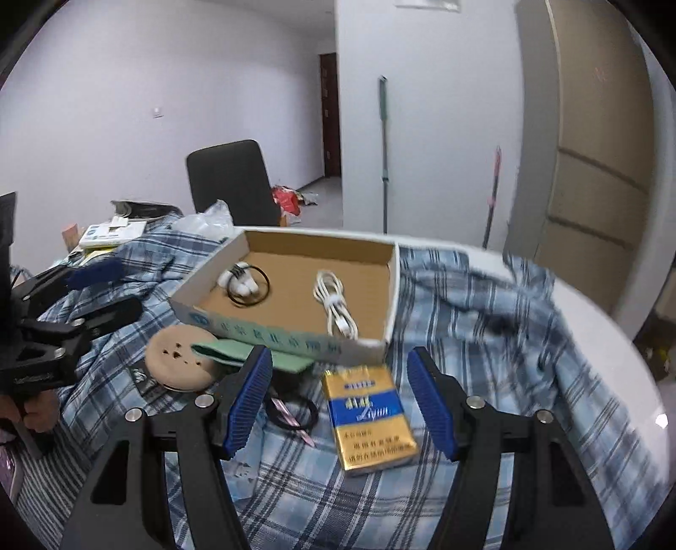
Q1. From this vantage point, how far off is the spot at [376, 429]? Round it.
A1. 16 centimeters.

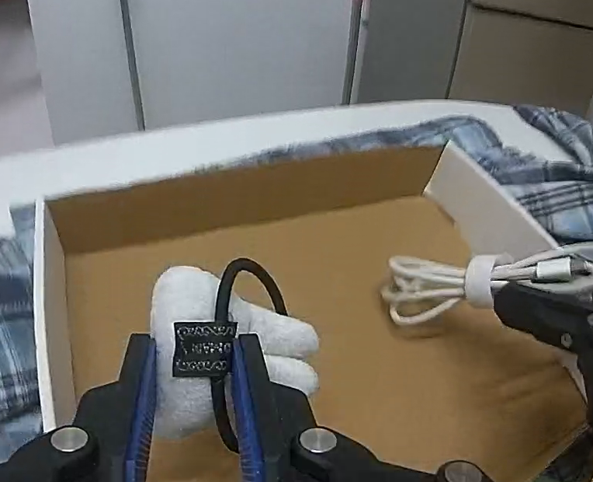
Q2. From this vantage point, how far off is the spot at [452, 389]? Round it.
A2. 20 centimeters.

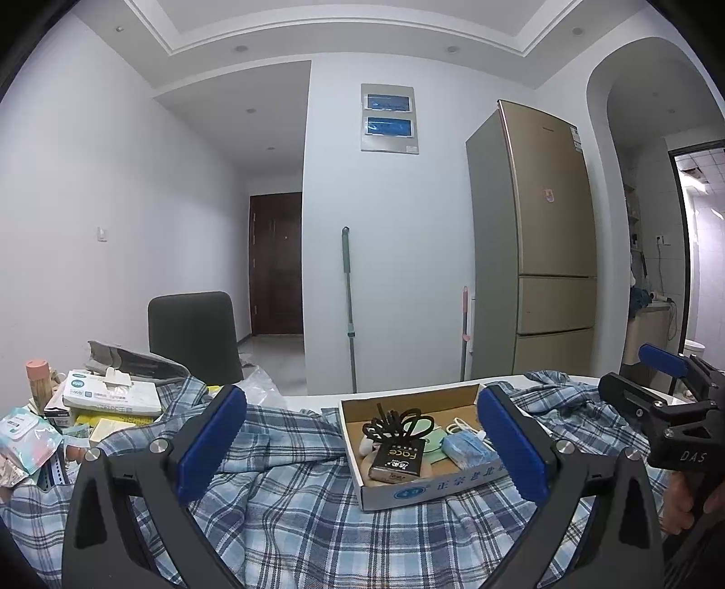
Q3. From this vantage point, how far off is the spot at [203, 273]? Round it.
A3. 250 centimeters.

